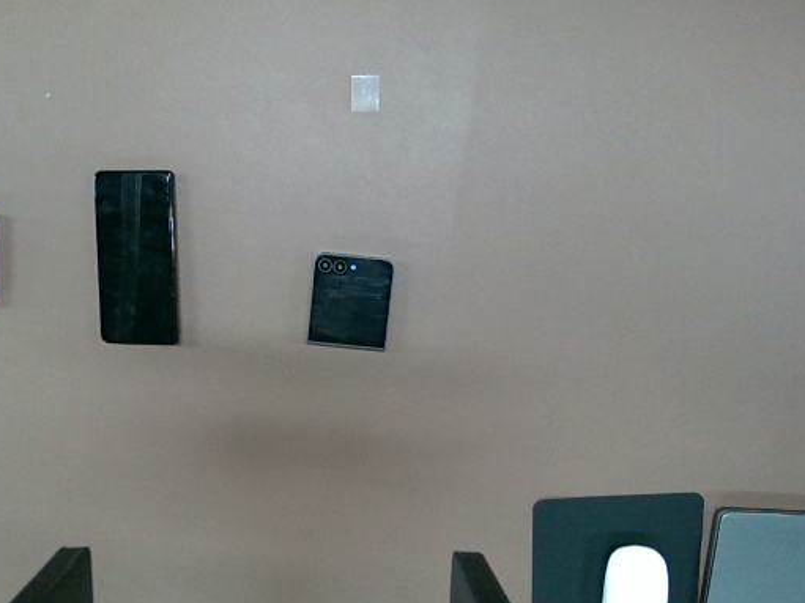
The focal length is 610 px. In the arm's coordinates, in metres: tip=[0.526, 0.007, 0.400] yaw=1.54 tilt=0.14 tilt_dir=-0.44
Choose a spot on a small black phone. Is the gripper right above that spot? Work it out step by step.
Small black phone: at (350, 301)
Going straight down, the gripper lands at: (325, 308)
Offset right in the picture ≈ 0.023 m
Offset up in the picture ≈ 0.006 m
Picture right, in the arm's axes = (cos(yaw), sin(yaw)) = (cos(1.54), sin(1.54)) = (0.031, 1.000)
Picture up, in the arm's axes = (-sin(yaw), cos(yaw)) = (-1.000, 0.031)
Move = offset right × picture right + offset up × picture up = 0.023 × (0.031, 1.000) + 0.006 × (-1.000, 0.031) = (-0.005, 0.023) m
New position = tip + move = (0.526, 0.007) + (-0.005, 0.023) = (0.521, 0.030) m
Distance to move = √((-0.005)² + 0.023²) = 0.024 m
Lined up (within 0.02 m)? 0.024 ≥ 0.02, so no
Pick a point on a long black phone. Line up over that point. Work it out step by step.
Long black phone: at (134, 257)
Going straight down, the gripper lands at: (325, 308)
Offset right in the picture ≈ -0.173 m
Offset up in the picture ≈ 0.049 m
Picture right, in the arm's axes = (cos(yaw), sin(yaw)) = (cos(1.54), sin(1.54)) = (0.031, 1.000)
Picture up, in the arm's axes = (-sin(yaw), cos(yaw)) = (-1.000, 0.031)
Move = offset right × picture right + offset up × picture up = -0.173 × (0.031, 1.000) + 0.049 × (-1.000, 0.031) = (-0.054, -0.171) m
New position = tip + move = (0.526, 0.007) + (-0.054, -0.171) = (0.472, -0.164) m
Distance to move = √((-0.054)² + (-0.171)²) = 0.179 m
Lined up before moving (within 0.02 m)? 0.179 ≥ 0.02, so no
